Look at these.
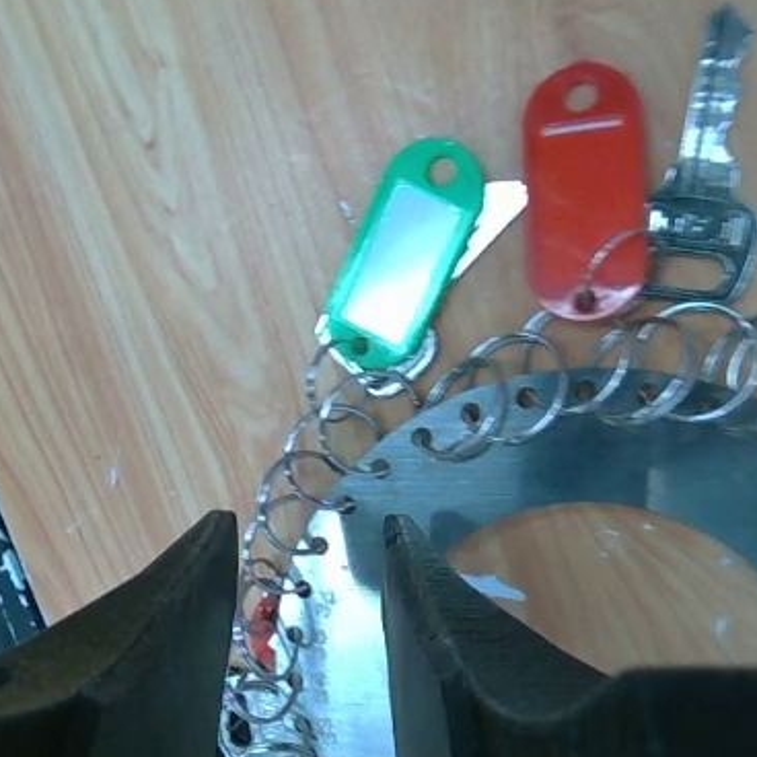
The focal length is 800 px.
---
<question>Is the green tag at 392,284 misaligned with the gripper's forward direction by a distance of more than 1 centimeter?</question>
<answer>Yes.</answer>
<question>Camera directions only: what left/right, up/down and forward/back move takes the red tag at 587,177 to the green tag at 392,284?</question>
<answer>Left: 4 centimeters / down: 2 centimeters / forward: 2 centimeters.</answer>
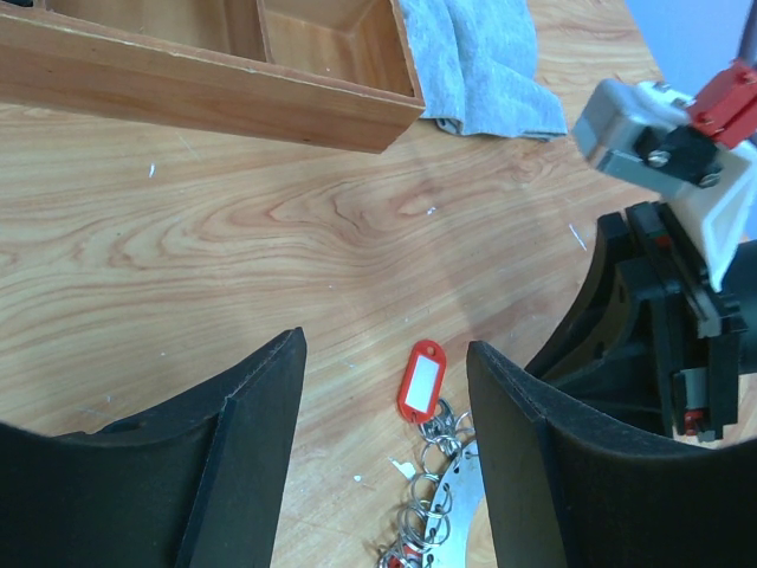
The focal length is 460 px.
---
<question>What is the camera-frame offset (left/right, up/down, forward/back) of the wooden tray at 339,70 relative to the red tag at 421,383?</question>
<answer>Left: 5 centimeters / up: 19 centimeters / forward: 4 centimeters.</answer>
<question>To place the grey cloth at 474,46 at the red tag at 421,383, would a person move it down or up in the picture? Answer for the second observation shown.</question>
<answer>Down.</answer>
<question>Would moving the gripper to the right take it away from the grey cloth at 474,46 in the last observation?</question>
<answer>No.</answer>
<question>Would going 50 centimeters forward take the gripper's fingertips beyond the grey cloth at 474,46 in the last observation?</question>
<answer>Yes.</answer>
